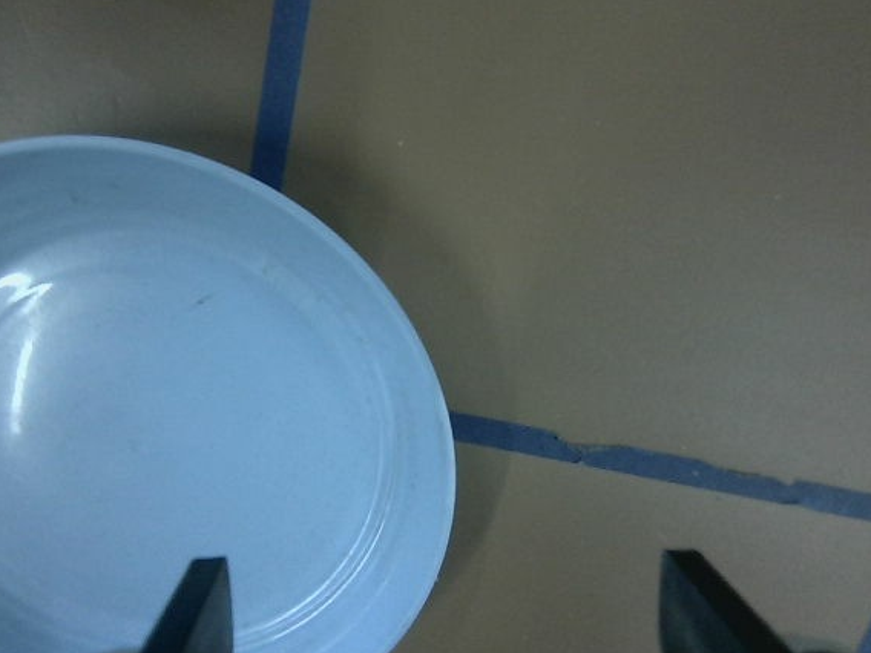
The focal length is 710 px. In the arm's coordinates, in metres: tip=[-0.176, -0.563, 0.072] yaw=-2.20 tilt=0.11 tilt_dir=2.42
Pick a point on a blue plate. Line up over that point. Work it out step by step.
Blue plate: at (158, 374)
Spot straight below the gripper: (430, 470)
Gap right in the image ≈ -0.084 m
Gap up in the image ≈ 0.025 m
Image right, in the arm's axes = (cos(yaw), sin(yaw)) = (cos(-2.20), sin(-2.20)) = (-0.589, -0.808)
Image up, in the arm's axes = (-sin(yaw), cos(yaw)) = (0.808, -0.589)
Move = gap right × image right + gap up × image up = -0.084 × (-0.589, -0.808) + 0.025 × (0.808, -0.589) = (0.070, 0.053) m
Goal = tip + move = (-0.176, -0.563) + (0.070, 0.053) = (-0.106, -0.510) m
Distance to move = √(0.070² + 0.053²) = 0.088 m
Lined up already (within 0.02 m)? 0.088 ≥ 0.02, so no
